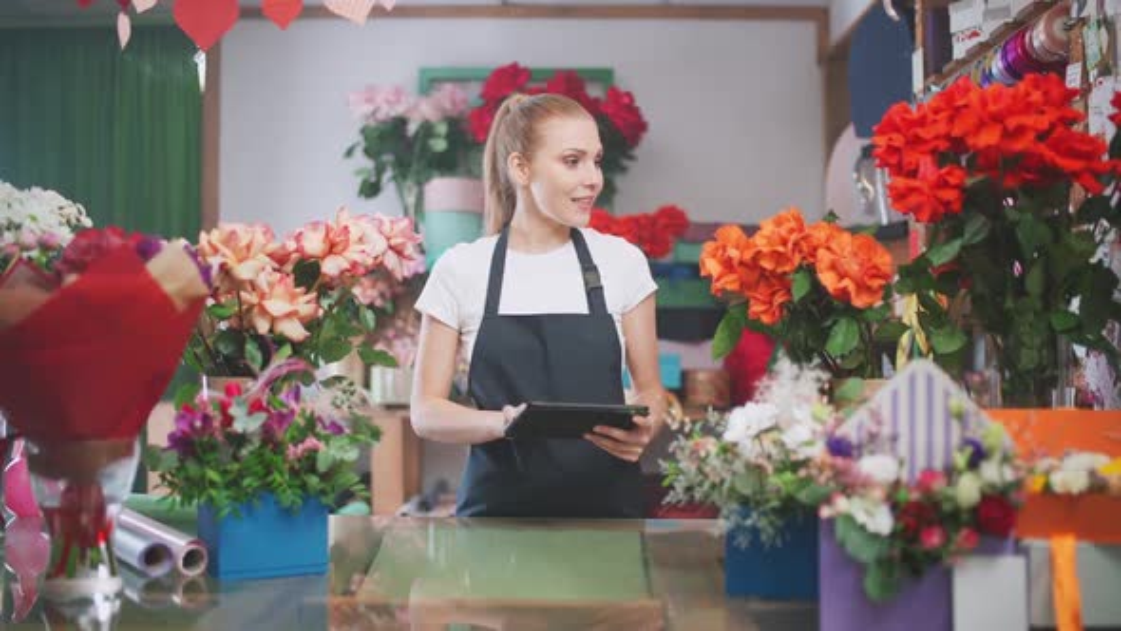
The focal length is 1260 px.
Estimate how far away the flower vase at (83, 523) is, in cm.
123.0
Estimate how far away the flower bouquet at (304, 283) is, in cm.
166.6
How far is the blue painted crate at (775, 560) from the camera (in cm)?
127.7
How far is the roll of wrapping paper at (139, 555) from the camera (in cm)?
147.6
